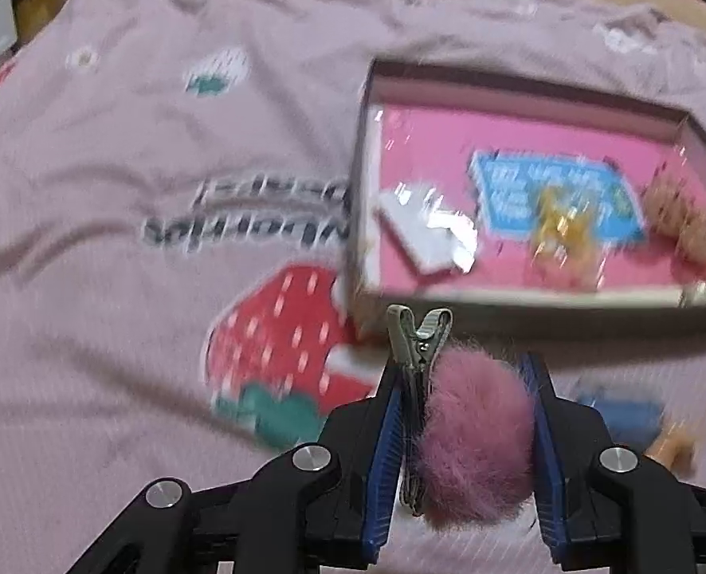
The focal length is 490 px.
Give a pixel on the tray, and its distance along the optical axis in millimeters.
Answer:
[382,156], 335 millimeters

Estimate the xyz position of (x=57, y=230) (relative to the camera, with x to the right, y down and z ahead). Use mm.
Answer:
(-192, -30, 272)

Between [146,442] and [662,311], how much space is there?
26.7 cm

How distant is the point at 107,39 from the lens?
40.7 centimetres

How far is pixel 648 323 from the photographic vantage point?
232mm

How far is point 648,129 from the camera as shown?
0.373 m

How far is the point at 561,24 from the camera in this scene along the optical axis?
1.629 feet

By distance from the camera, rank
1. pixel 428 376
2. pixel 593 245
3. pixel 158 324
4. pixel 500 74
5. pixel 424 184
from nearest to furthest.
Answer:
pixel 428 376 → pixel 158 324 → pixel 593 245 → pixel 424 184 → pixel 500 74

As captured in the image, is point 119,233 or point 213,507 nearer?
point 213,507

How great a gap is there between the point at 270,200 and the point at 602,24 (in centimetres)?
51.4

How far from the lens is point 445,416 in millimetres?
97

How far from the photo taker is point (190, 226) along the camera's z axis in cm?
29.0

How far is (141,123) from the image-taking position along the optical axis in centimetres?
33.3

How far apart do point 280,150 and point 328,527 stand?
285mm

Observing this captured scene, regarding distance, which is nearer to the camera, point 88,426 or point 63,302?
point 88,426

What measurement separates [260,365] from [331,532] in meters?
0.166

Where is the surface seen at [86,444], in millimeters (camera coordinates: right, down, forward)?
(-130, 75, 201)

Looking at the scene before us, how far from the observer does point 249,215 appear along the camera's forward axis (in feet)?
0.959
